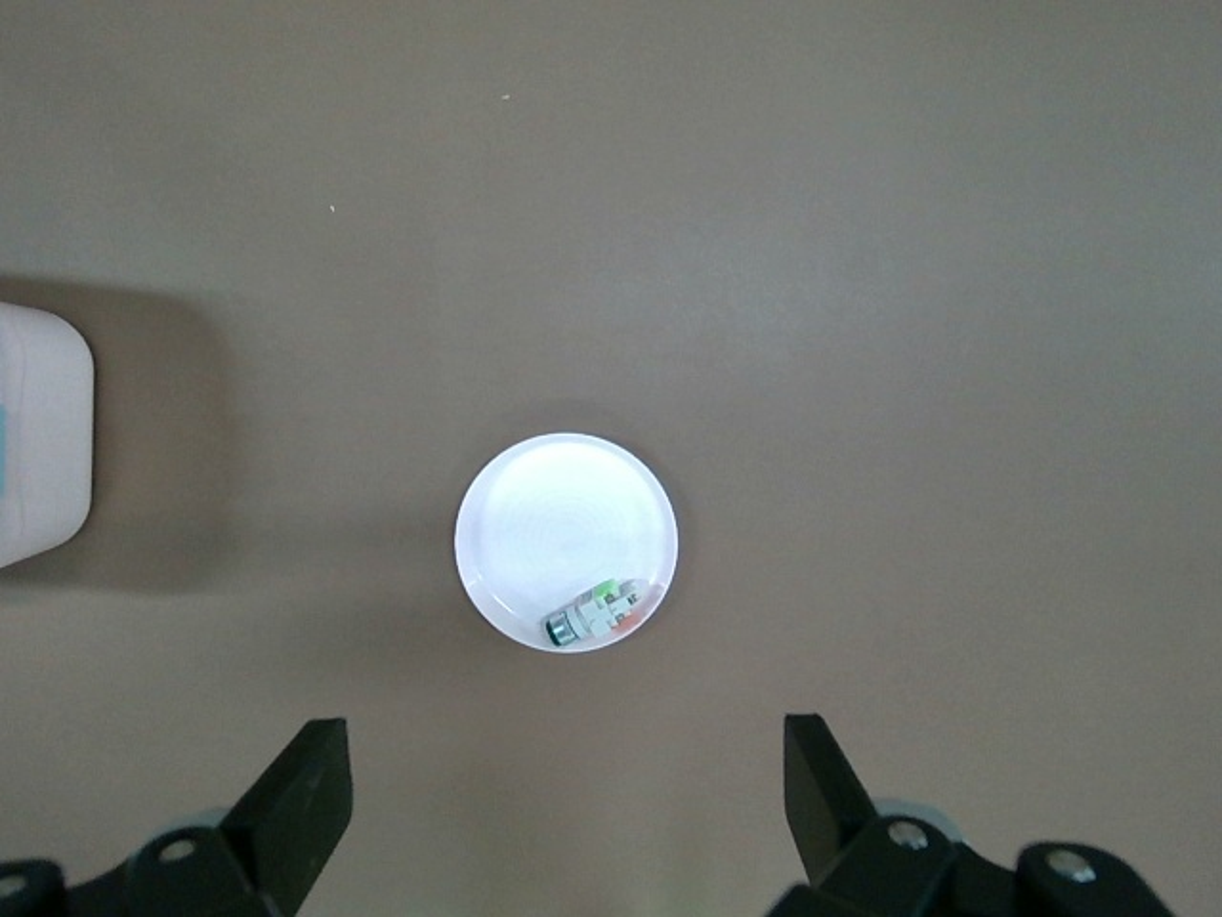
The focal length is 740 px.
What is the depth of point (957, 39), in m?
0.589
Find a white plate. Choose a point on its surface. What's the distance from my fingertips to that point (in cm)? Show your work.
Where the fingertips would meet: pixel (566, 730), depth ≈ 16.4 cm
White plate: pixel (566, 514), depth ≈ 62.1 cm
Forward = object depth - fingertip depth = 62.1 - 16.4 = 45.7 cm
Right of the fingertips ≈ -3.0 cm
Down from the fingertips ≈ -1.5 cm
Straight-line distance = √(forward² + right² + down²) = √(45.7² + (-3.0)² + (-1.5)²) = 45.8 cm
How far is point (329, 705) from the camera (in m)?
0.639
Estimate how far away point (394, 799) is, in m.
0.648
